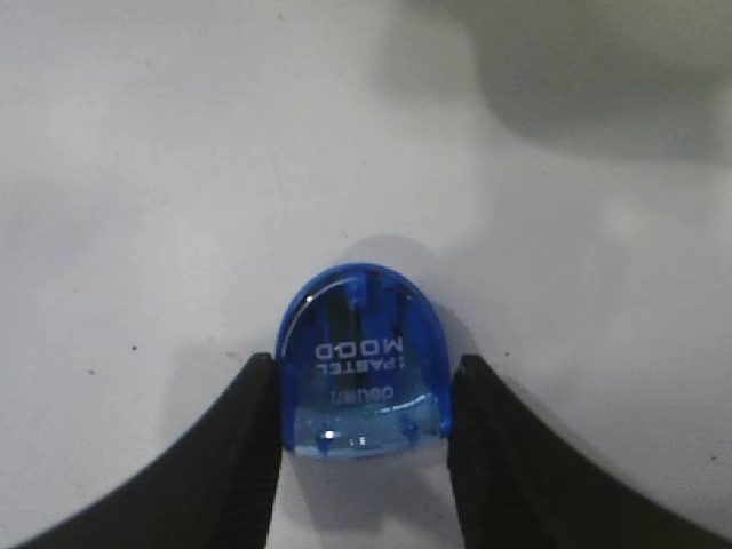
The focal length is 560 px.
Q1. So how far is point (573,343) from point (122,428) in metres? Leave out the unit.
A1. 0.106

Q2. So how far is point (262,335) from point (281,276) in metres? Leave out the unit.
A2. 0.015

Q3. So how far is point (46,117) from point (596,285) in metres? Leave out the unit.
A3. 0.140

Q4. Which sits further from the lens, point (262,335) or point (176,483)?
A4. point (262,335)

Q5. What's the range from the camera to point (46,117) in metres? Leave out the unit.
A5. 0.140

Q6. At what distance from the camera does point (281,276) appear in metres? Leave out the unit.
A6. 0.134

